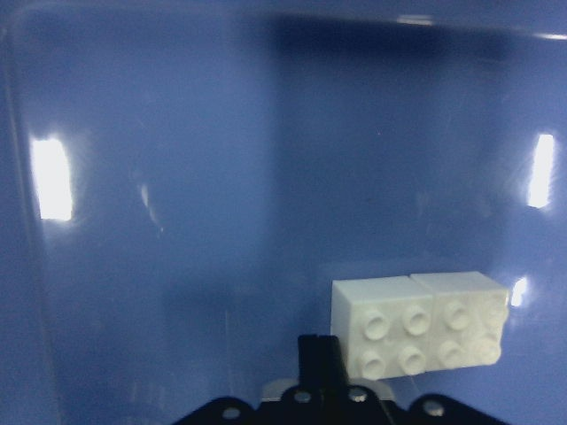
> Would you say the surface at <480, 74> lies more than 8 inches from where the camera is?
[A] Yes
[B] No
[B]
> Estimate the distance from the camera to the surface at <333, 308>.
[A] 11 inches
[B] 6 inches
[B]
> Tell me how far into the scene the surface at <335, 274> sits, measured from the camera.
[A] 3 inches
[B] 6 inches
[B]
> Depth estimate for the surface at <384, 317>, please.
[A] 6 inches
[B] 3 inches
[A]
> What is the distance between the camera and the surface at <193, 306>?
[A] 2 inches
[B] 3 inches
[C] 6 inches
[C]
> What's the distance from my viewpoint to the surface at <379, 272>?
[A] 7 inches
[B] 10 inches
[A]
